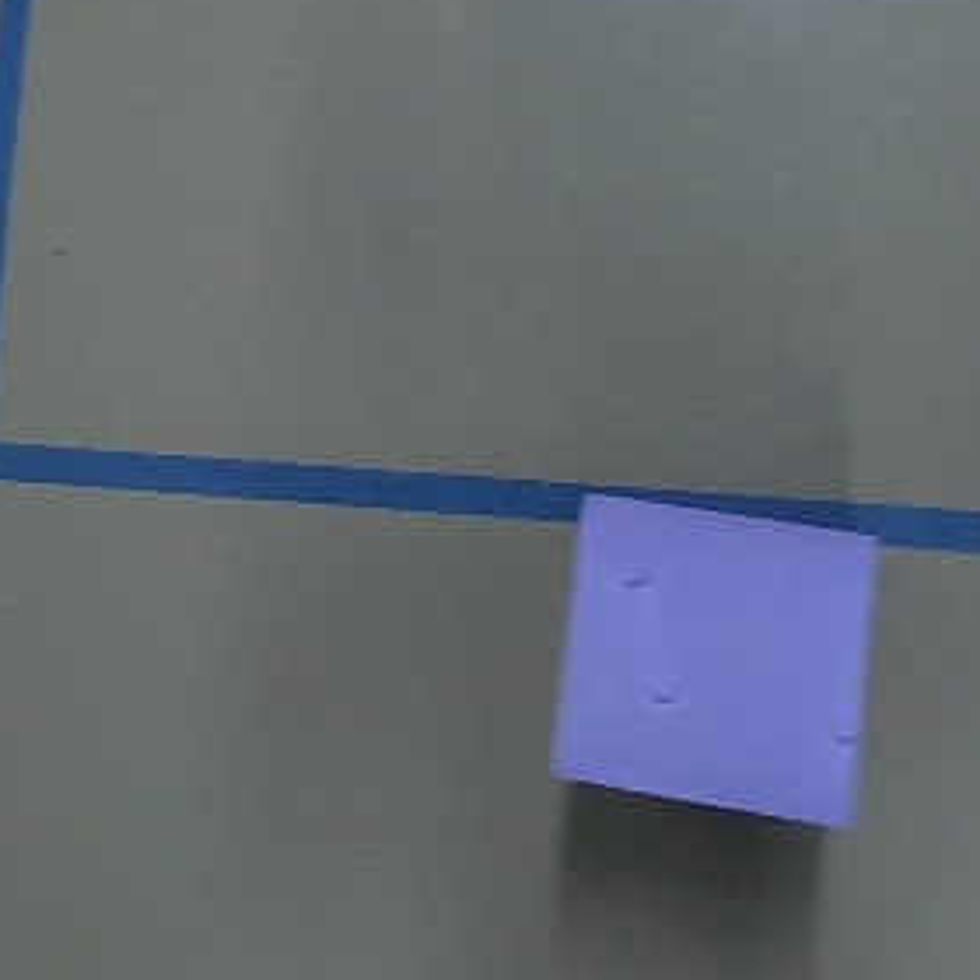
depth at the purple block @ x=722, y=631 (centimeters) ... 33.6
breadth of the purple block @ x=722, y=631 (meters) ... 0.062
